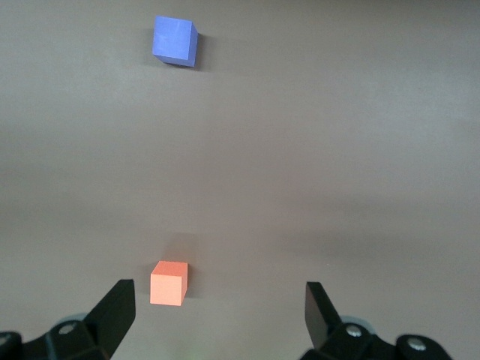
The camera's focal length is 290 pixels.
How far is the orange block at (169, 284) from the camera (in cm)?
56.7
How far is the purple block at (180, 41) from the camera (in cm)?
50.1
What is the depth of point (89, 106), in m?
0.546
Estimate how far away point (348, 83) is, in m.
0.535
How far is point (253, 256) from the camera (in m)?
0.601
